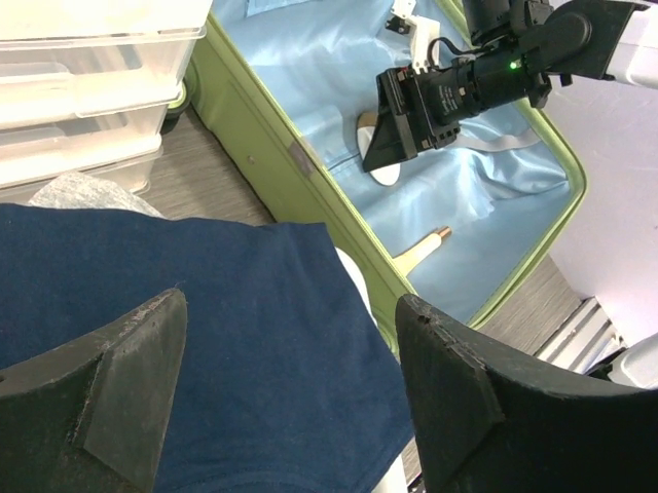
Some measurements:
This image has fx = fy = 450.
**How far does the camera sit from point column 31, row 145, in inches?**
11.0 inches.

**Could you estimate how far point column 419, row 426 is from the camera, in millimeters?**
122 millimeters.

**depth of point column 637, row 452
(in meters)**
0.051 meters.

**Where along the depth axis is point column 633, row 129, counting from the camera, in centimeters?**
63.2 centimeters.

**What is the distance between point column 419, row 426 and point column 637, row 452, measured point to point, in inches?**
3.0 inches.

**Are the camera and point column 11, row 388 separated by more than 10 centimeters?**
No.

